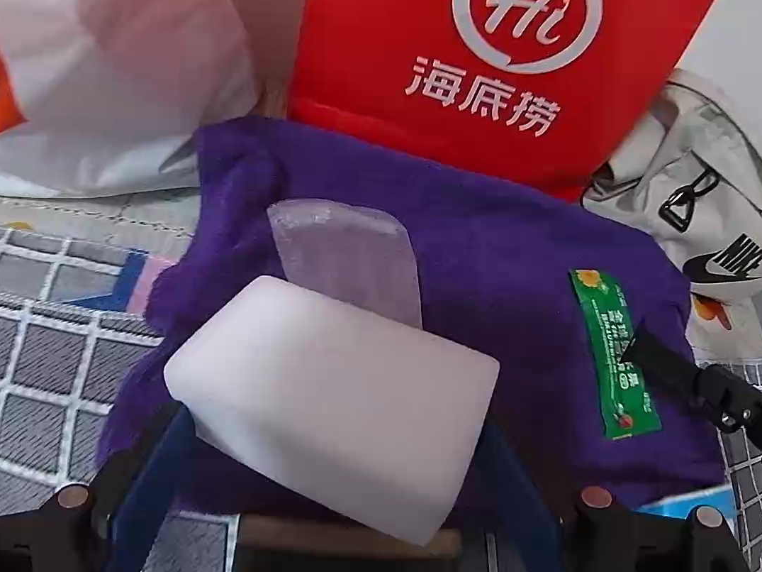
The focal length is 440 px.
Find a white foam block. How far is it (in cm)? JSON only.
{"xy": [325, 390], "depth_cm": 10.6}
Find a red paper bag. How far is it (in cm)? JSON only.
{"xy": [510, 14], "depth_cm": 18.2}
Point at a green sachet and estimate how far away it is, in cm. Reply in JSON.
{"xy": [616, 362], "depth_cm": 25.4}
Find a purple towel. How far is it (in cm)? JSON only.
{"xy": [517, 284], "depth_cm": 27.3}
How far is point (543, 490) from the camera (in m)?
0.073
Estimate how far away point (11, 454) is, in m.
0.158
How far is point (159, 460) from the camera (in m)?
0.087
